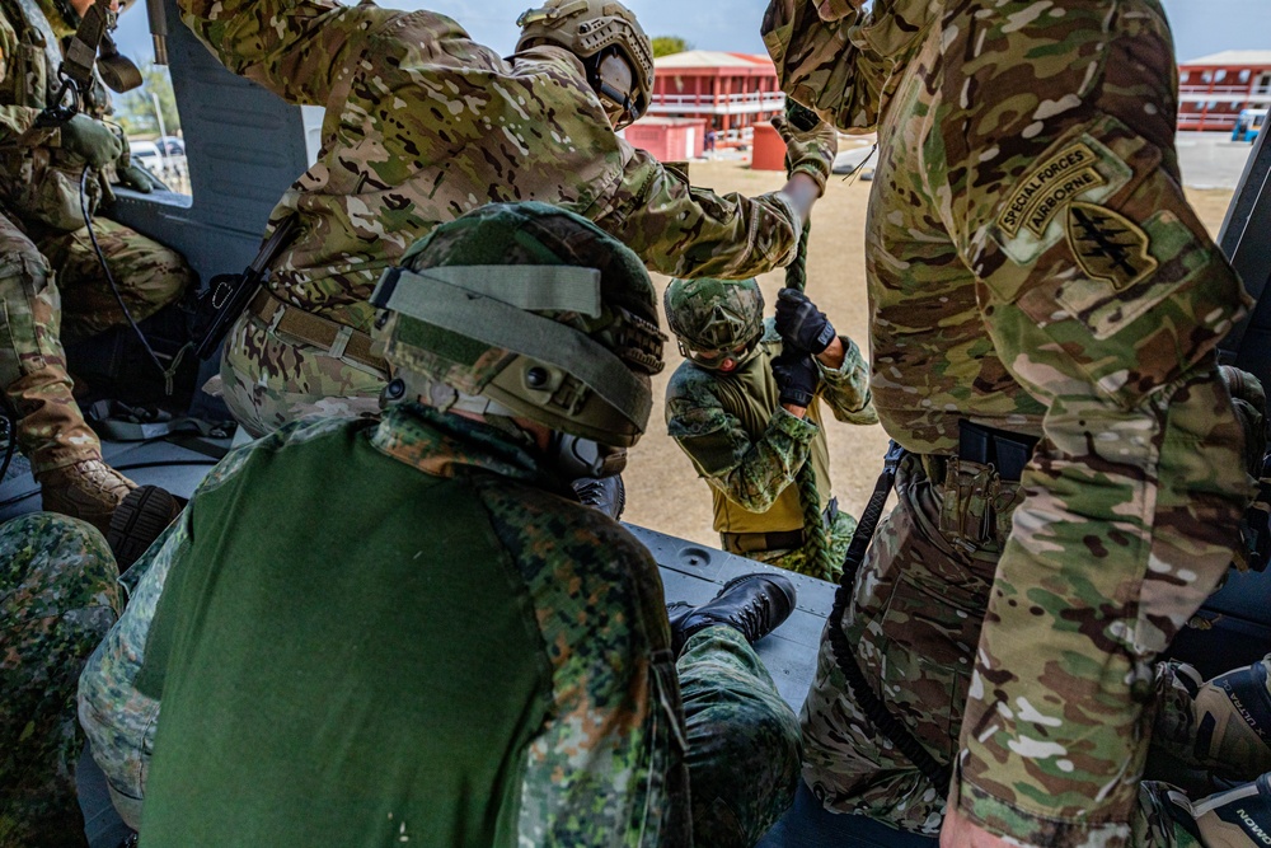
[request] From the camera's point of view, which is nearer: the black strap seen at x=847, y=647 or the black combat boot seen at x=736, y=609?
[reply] the black strap
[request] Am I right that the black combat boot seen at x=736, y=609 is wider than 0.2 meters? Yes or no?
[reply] no
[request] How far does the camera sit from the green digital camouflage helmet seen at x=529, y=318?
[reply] 0.90 meters
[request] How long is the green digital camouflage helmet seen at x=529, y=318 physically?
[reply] 0.26 meters
